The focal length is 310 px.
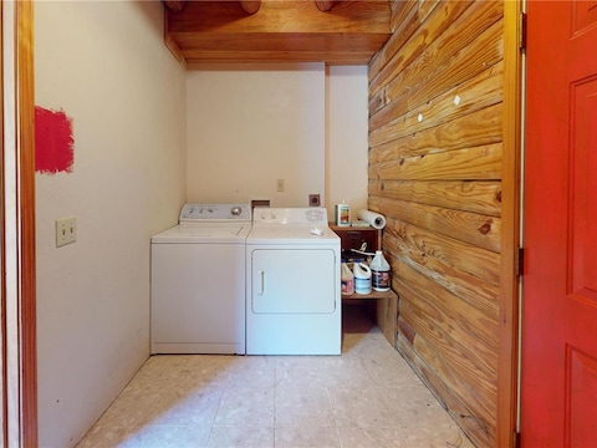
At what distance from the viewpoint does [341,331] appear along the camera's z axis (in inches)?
91.1

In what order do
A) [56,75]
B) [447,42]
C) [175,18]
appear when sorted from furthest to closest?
[175,18] > [447,42] > [56,75]

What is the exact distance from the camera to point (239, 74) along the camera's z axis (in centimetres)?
281

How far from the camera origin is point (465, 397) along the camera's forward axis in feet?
4.80

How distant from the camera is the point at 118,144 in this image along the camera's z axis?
5.20 feet

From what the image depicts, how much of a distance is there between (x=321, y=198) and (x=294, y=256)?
0.99m

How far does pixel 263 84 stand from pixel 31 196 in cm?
226

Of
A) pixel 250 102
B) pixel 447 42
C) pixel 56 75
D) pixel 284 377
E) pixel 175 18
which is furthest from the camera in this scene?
pixel 250 102

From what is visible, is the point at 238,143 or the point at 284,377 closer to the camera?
the point at 284,377

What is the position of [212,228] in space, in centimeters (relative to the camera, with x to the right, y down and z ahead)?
(-71, 4, 243)

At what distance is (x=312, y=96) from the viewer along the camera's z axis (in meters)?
2.85

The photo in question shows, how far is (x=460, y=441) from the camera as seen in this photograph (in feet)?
4.70

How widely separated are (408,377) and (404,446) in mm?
556

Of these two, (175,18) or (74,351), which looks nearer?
(74,351)

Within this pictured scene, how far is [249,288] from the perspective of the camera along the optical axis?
205 cm

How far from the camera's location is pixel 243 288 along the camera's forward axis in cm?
205

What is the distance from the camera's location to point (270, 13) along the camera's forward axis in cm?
222

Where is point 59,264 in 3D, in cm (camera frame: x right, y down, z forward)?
(-96, 16, 116)

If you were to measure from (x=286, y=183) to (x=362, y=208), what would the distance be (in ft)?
2.52

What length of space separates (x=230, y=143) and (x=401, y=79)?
1.53 metres

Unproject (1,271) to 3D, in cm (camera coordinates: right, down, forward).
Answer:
(-100, 16, 96)

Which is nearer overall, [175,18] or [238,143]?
[175,18]

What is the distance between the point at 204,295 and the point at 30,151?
4.29 feet
